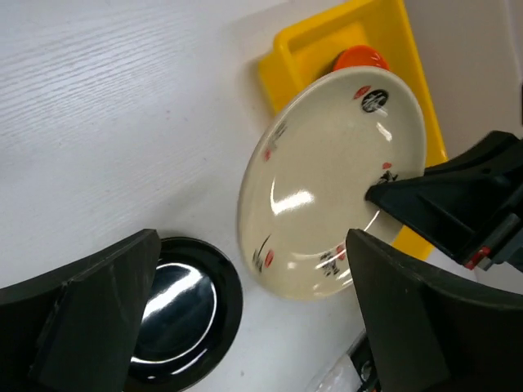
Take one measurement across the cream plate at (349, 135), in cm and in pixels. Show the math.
True size: about 14.3 cm
Opposite edges: (285, 296), (375, 68)
Size in pixels = sqrt((375 - 285)^2 + (296 - 68)^2) = 245 px
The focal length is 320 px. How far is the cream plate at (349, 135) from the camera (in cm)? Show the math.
Depth = focal length * true size / size in pixels = 320 * 14.3 / 245 = 18.7 cm
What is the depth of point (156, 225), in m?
0.304
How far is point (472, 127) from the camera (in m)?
0.546
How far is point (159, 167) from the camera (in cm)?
30.5
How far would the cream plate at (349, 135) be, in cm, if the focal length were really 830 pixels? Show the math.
Depth = focal length * true size / size in pixels = 830 * 14.3 / 245 = 48.4 cm
